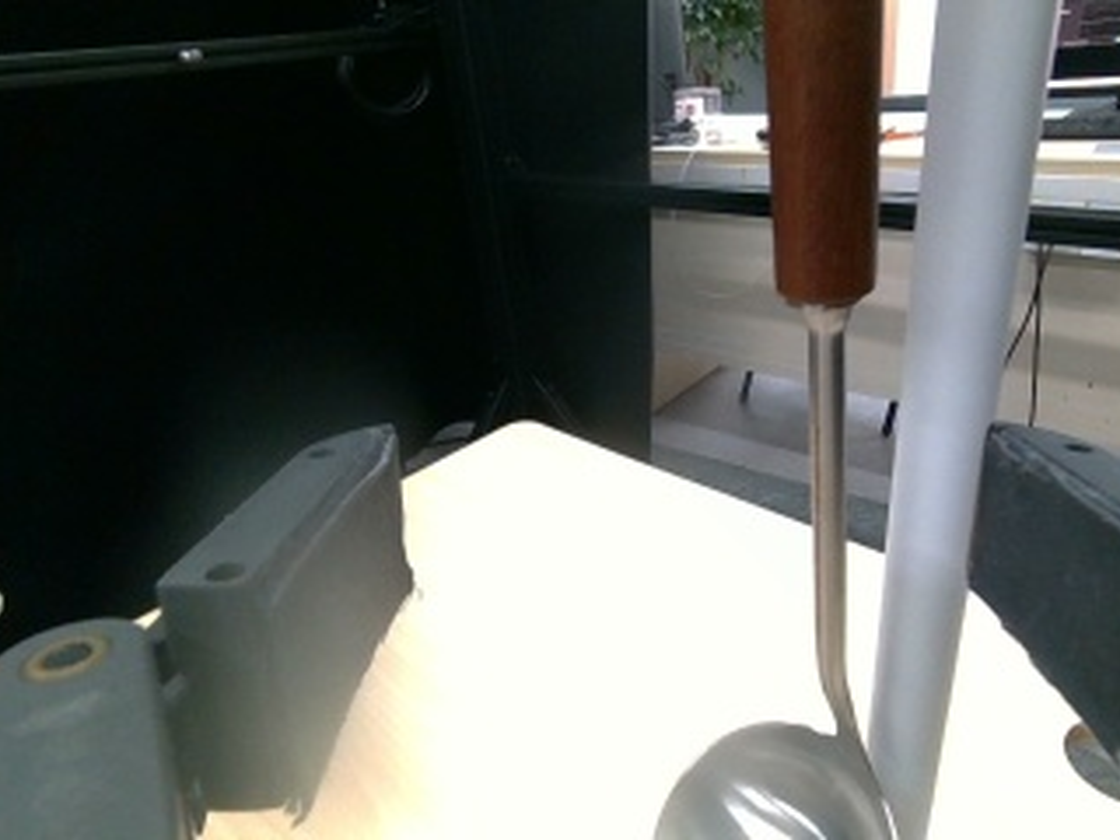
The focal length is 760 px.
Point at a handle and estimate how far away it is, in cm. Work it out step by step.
Pixel: (827, 180)
Edge pixels: (771, 154), (876, 154)
Size in pixels = 876 - 771 = 105 px
Actual size ≈ 1.6 cm
Distance from the camera = focal length * actual size / size in pixels = 760 * 1.6 / 105 = 11.6 cm
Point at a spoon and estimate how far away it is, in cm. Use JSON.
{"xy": [782, 782], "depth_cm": 19.5}
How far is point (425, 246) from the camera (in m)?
1.546
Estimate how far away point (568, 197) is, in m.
1.386
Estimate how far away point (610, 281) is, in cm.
145.0
